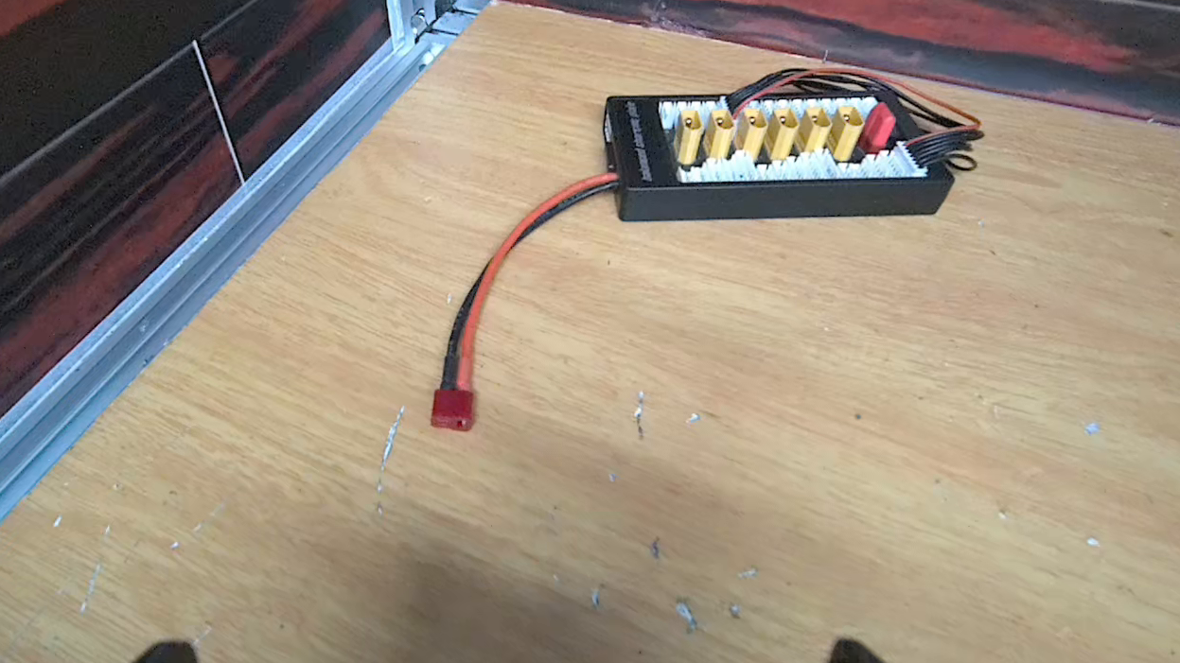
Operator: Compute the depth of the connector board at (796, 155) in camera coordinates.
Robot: It's roughly 285 mm from the lens.
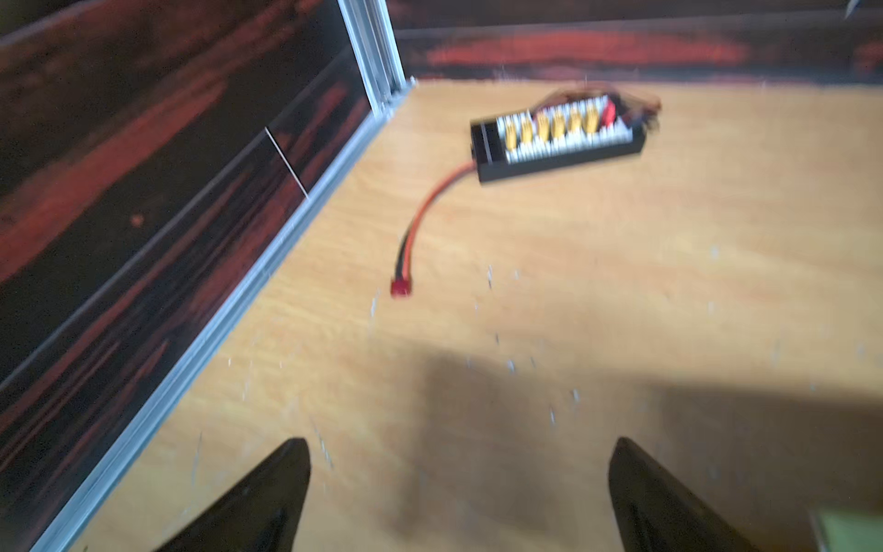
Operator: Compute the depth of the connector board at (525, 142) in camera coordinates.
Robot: It's roughly 270 mm from the lens.
